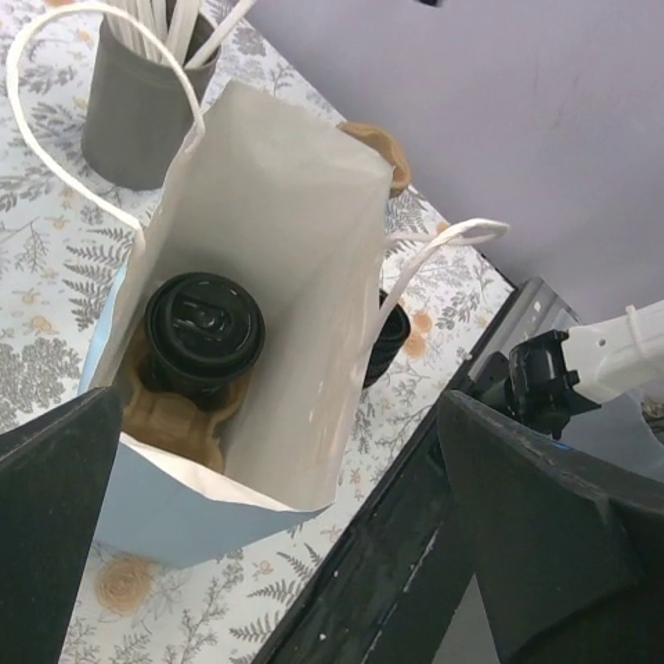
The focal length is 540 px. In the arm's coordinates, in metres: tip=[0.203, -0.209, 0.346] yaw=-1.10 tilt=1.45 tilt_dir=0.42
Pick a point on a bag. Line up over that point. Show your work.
Bag: pixel (273, 206)
Where the gripper would land: (193, 480)
Offset right in the picture ≈ 0.048 m
Offset up in the picture ≈ 0.203 m
Picture right, in the arm's axes = (cos(yaw), sin(yaw)) = (cos(-1.10), sin(-1.10)) = (0.454, -0.891)
Picture up, in the arm's axes = (-sin(yaw), cos(yaw)) = (0.891, 0.454)
Move = offset right * picture right + offset up * picture up = 0.048 * (0.454, -0.891) + 0.203 * (0.891, 0.454) = (0.203, 0.049) m
Target = tip + move = (0.203, -0.209) + (0.203, 0.049) = (0.406, -0.160) m
Length of the move = sqrt(0.203^2 + 0.049^2) = 0.209 m
Already lined up (within 0.02 m)? 0.209 >= 0.02, so no
